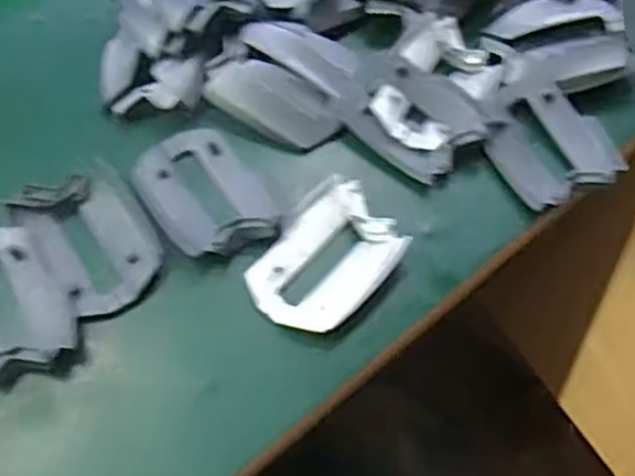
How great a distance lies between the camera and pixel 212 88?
437 mm

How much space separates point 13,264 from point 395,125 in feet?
0.700

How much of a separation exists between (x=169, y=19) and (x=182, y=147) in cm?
6.9

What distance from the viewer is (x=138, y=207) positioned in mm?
407

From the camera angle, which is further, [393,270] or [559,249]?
[559,249]

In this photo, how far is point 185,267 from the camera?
40.3 cm

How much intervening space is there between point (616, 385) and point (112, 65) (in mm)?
373

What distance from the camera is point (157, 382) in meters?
0.388

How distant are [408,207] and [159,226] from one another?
13.5cm

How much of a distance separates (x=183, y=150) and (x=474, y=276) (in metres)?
0.174

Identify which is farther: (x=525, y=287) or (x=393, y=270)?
(x=525, y=287)

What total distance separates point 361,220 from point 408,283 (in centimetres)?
4.2

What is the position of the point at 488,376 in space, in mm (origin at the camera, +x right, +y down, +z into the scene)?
(224, 181, 1006)

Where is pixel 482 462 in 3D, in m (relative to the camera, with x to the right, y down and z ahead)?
(0.214, 0.292, 1.001)

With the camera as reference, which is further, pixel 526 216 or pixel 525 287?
pixel 525 287

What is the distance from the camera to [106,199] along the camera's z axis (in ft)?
1.362

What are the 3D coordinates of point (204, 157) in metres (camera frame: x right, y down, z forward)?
(-0.062, -0.044, 0.429)

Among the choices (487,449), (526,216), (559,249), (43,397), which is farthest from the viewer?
(487,449)

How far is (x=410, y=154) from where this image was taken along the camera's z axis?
0.431m

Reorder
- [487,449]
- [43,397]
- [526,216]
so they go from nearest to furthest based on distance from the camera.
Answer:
[43,397] → [526,216] → [487,449]

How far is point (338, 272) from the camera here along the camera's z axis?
0.403 m

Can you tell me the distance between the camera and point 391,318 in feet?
1.312

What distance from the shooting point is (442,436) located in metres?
1.005
